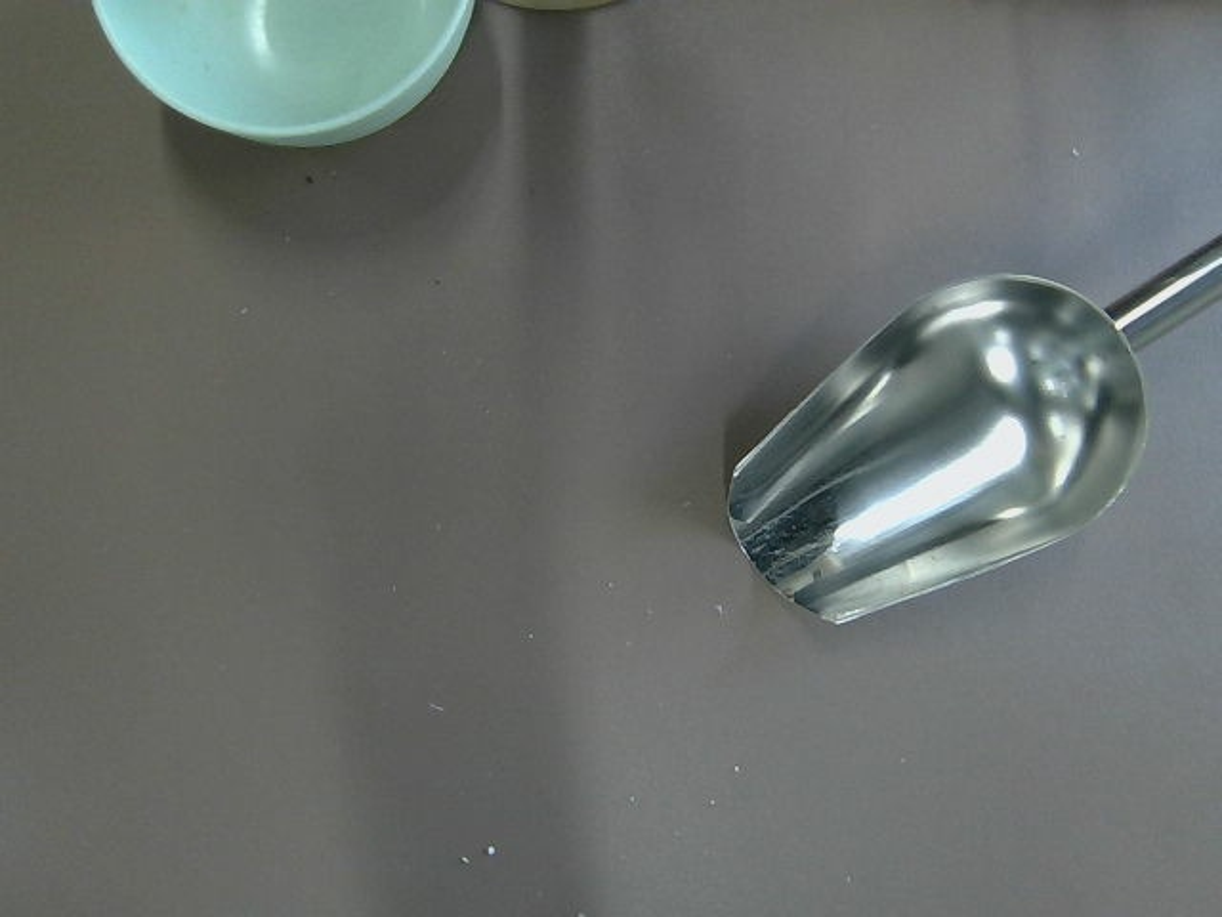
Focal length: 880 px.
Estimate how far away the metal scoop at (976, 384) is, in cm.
31.8
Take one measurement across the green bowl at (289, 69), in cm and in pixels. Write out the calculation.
Real span ≈ 10.4 cm
Edge pixels: (130, 73), (443, 73)
Span in the image = 443 − 130 = 313 px
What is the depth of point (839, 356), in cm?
34.8
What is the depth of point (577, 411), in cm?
34.9
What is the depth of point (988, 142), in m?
0.345
